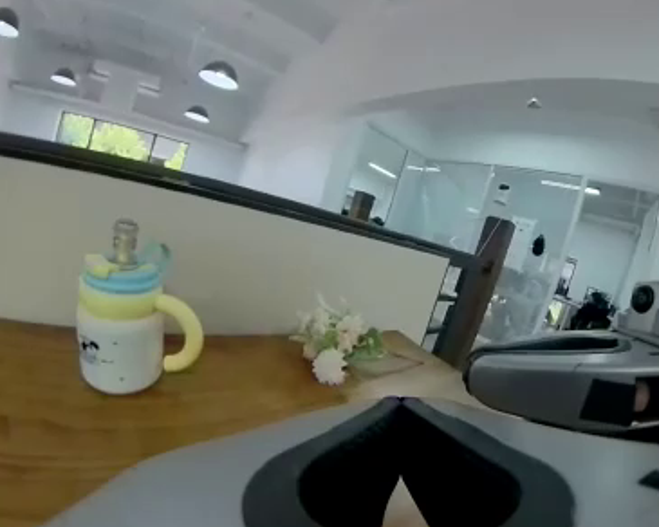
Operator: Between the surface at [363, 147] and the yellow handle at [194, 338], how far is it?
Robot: In the real scene, the yellow handle at [194, 338] and the surface at [363, 147] are separated by 3.567 m, point to point.
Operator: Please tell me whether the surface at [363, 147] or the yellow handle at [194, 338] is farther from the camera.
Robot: For the surface at [363, 147] versus the yellow handle at [194, 338], the deeper object is the surface at [363, 147].
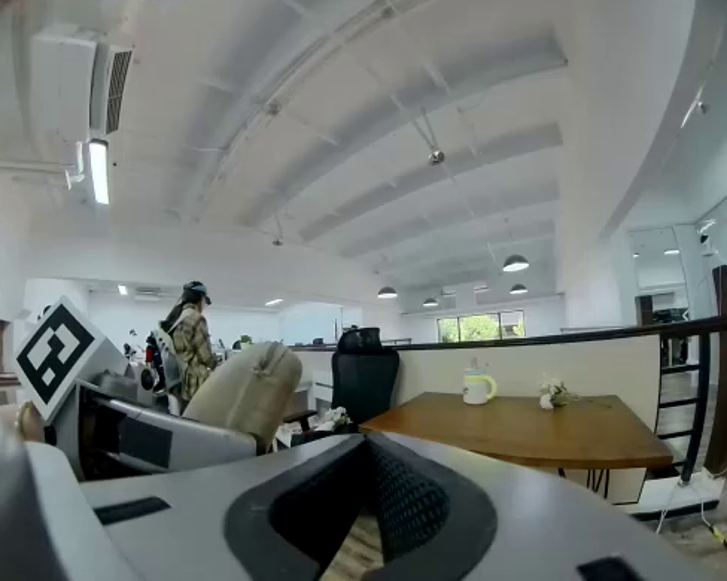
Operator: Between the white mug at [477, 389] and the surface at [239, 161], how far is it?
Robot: In the real scene, the surface at [239, 161] and the white mug at [477, 389] are separated by 3.465 m, point to point.
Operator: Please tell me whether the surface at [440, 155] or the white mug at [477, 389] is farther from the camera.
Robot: For the surface at [440, 155] versus the white mug at [477, 389], the deeper object is the surface at [440, 155].
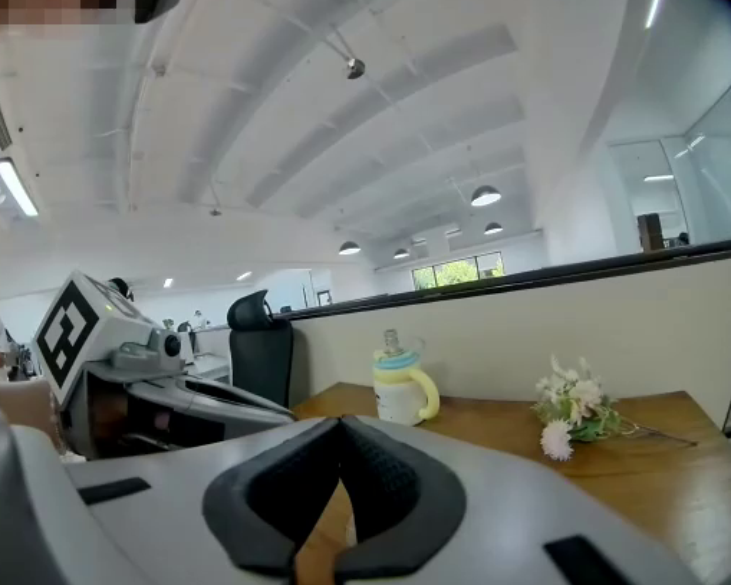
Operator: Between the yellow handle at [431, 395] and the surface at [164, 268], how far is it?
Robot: In the real scene, the surface at [164, 268] and the yellow handle at [431, 395] are separated by 4.886 m, point to point.
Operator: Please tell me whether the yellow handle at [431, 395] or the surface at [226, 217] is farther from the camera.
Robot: For the yellow handle at [431, 395] versus the surface at [226, 217], the deeper object is the surface at [226, 217].
